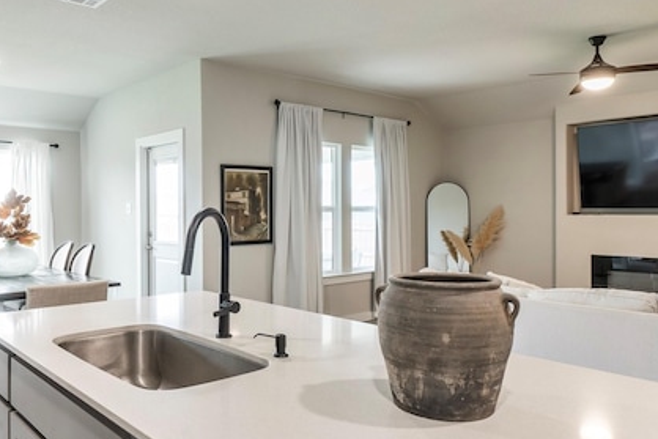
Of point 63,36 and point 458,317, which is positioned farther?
point 63,36

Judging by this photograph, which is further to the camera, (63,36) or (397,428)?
(63,36)

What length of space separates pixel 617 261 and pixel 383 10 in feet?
13.0

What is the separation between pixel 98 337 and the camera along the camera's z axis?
1855 mm

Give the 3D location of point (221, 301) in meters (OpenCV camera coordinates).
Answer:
(-0.36, 0.27, 1.80)

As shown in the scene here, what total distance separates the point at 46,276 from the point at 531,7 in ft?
14.0

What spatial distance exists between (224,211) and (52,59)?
2.06 metres

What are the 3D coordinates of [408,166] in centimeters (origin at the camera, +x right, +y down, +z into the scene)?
(96, -66, 682)

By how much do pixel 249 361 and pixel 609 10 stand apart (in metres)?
3.59

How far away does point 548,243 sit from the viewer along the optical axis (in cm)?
663

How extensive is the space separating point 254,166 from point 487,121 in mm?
3365

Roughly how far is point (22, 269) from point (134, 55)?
2054 mm

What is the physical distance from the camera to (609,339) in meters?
3.03

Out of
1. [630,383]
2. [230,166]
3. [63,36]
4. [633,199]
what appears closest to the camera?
[630,383]

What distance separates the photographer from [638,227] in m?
5.85

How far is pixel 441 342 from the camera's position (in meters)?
1.07

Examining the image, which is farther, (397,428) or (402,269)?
(402,269)

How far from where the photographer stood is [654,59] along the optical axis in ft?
16.9

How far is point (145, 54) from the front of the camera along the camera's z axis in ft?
15.0

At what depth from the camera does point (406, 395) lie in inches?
45.4

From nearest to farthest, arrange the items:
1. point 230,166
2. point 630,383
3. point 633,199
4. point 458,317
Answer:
point 458,317, point 630,383, point 230,166, point 633,199

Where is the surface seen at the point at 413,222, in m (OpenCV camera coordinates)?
(1.04, 0.04, 6.98)

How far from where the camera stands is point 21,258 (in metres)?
4.34
